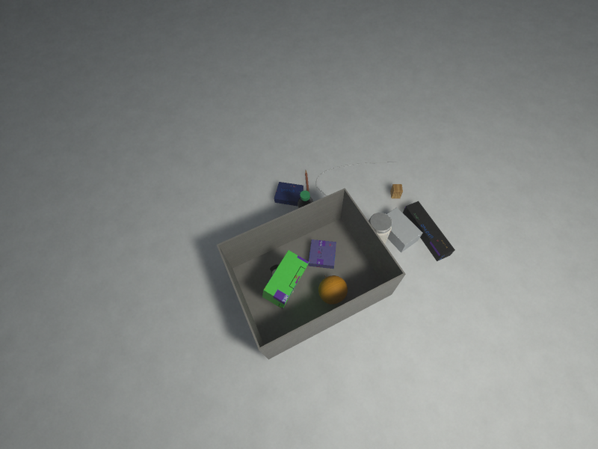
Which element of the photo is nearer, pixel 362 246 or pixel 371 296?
pixel 371 296

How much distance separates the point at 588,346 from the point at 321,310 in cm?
71.8

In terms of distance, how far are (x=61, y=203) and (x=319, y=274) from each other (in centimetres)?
97.9

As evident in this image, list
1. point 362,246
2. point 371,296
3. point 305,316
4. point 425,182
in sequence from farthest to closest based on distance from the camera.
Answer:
point 425,182 → point 362,246 → point 305,316 → point 371,296

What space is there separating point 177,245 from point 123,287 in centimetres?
20.3

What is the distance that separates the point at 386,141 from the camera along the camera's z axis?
48.98 inches

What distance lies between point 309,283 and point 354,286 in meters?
0.135

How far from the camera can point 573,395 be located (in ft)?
2.625

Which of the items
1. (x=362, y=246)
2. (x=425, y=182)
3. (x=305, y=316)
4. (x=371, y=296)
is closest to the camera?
(x=371, y=296)

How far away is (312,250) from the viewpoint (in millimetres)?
999

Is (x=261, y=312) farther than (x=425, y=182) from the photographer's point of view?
No

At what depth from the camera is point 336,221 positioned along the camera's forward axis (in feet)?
3.531

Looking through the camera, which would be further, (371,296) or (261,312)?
(261,312)

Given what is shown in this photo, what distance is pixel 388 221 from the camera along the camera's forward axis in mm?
916

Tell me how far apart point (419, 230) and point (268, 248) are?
0.473 metres

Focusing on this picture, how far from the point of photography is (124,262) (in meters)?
1.041

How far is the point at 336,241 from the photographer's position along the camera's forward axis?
1.039m

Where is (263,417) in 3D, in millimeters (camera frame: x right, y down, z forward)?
(-90, 487, 808)

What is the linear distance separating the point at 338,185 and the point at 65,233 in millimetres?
966

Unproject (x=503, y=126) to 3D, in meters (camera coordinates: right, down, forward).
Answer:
(0.804, -0.386, 1.256)

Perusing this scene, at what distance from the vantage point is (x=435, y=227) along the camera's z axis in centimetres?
100.2

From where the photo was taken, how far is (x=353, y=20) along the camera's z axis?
1.668m

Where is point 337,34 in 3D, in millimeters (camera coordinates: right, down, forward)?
(195, -962, 1616)
